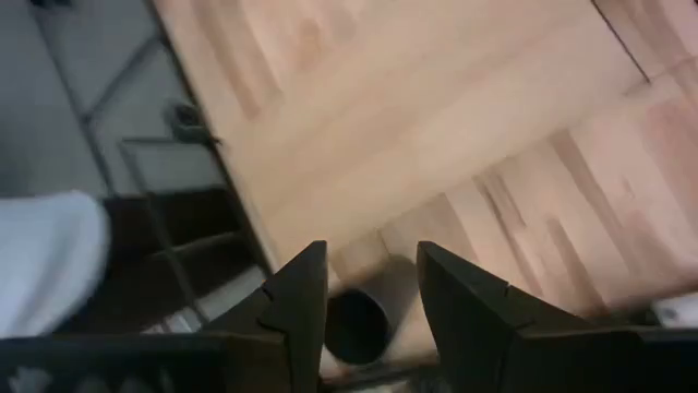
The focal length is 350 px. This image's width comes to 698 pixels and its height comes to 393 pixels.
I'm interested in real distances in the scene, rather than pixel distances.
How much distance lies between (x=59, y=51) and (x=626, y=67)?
2.633 meters

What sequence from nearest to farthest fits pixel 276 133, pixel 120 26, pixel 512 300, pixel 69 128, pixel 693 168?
pixel 512 300 → pixel 693 168 → pixel 276 133 → pixel 120 26 → pixel 69 128

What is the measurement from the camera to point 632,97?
30.8 cm

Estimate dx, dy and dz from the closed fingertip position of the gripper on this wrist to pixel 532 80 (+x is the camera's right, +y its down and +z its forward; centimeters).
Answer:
(14.9, -11.8, 19.4)

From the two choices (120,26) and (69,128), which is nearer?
(120,26)

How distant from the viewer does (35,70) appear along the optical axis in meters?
2.191

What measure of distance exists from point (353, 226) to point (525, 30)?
25.0 centimetres

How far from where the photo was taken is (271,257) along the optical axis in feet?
1.538

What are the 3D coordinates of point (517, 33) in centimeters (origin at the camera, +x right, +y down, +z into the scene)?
(14.7, -14.0, 30.4)

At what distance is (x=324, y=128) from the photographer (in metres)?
0.404

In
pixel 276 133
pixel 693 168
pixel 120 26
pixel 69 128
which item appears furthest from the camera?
pixel 69 128

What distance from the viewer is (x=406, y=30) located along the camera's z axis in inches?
13.68

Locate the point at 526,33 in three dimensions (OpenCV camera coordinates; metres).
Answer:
(0.153, -0.139, 0.301)

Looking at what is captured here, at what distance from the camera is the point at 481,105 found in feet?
1.067

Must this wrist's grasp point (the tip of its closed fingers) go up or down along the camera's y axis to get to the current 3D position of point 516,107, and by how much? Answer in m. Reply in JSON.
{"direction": "up", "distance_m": 0.096}

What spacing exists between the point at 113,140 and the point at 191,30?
155.3cm

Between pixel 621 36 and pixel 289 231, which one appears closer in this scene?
pixel 621 36

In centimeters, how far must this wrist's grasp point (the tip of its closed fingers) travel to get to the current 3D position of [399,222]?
31.7

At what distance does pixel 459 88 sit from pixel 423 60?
0.150 ft

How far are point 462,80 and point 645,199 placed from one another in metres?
0.193

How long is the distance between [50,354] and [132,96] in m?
1.970

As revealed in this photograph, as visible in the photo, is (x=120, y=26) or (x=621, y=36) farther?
(x=120, y=26)

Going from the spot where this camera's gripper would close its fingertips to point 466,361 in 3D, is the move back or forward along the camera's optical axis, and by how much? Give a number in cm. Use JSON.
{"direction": "back", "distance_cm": 3.3}

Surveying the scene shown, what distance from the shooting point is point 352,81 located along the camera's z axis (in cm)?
38.1

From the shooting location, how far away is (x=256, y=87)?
494 millimetres

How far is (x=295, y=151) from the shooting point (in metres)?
0.426

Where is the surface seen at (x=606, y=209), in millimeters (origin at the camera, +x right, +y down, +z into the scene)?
(241, 12, 326)
